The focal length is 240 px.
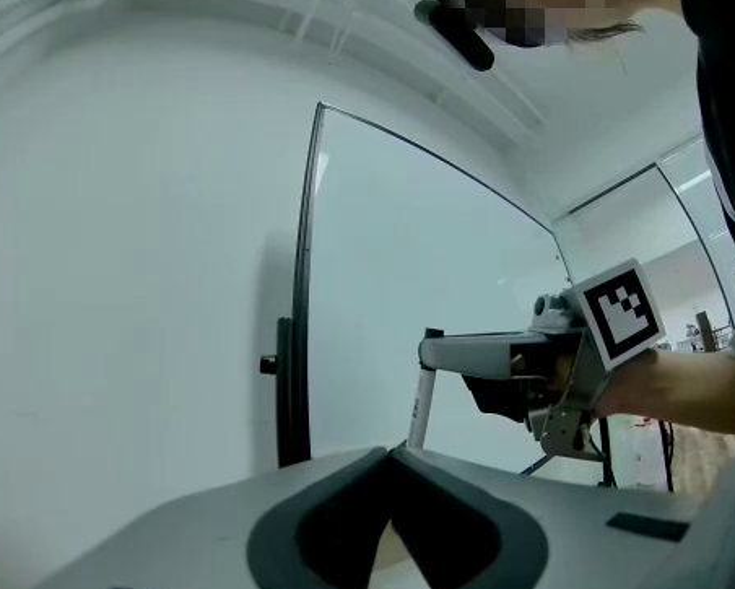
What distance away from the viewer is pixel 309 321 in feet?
1.056

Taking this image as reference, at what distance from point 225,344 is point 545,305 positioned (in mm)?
593

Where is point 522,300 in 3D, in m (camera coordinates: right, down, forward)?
(0.433, 0.007, 0.610)

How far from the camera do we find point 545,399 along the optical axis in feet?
0.517

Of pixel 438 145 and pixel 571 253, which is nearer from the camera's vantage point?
pixel 438 145

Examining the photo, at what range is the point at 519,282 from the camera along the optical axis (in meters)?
0.636

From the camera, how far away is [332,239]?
1.286ft

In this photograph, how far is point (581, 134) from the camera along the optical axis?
157.0cm

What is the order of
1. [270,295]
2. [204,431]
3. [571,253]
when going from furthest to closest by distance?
[571,253], [270,295], [204,431]

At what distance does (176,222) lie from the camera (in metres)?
0.570

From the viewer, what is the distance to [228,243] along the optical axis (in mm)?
615

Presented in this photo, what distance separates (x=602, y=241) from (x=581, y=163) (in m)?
0.751

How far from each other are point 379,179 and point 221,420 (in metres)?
0.608

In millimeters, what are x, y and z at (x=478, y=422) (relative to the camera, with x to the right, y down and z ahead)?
(201, 231, 380)

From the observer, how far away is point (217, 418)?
0.443 m

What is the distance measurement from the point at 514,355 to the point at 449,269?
1.191 feet

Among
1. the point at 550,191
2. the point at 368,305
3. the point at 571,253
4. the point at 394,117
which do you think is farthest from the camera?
the point at 550,191

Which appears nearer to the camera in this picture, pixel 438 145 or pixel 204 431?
pixel 204 431

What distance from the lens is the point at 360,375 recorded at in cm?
32.4

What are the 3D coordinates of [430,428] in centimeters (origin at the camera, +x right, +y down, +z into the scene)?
(9.5, 20.7, 33.5)

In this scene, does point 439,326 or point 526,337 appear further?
point 439,326

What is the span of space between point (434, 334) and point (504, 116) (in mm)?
2736

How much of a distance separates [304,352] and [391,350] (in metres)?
0.130
